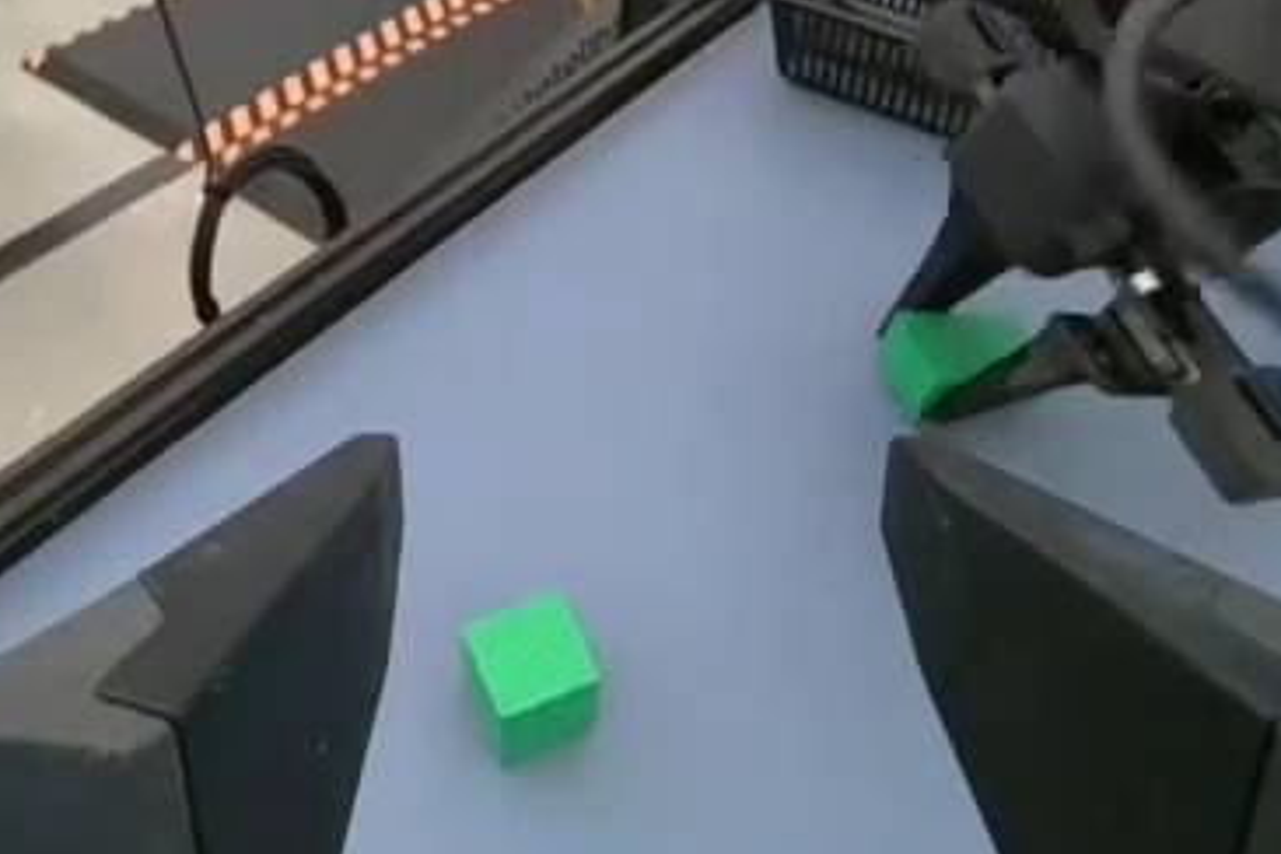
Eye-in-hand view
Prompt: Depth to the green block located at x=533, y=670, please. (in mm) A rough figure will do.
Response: I'd estimate 301 mm.

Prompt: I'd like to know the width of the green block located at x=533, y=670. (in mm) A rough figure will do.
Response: Something like 33 mm.

